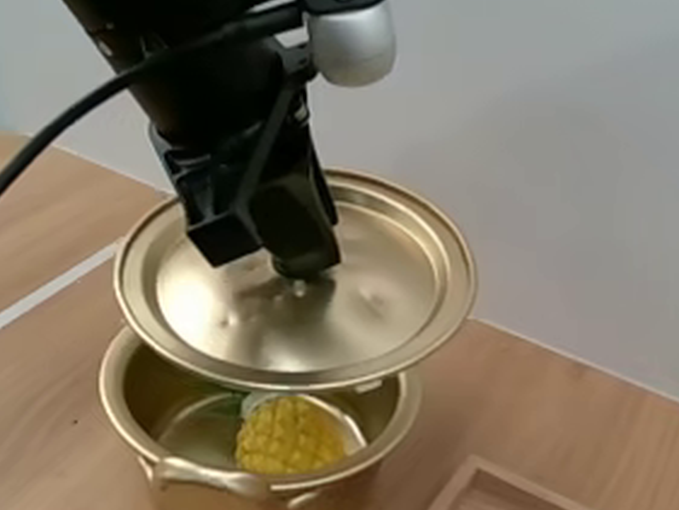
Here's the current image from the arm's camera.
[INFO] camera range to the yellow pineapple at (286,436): 0.479 meters.
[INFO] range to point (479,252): 0.637 meters.
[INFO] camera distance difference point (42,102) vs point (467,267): 0.355 meters.
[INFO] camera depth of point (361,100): 0.632 meters.
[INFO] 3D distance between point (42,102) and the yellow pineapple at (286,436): 0.453 meters.
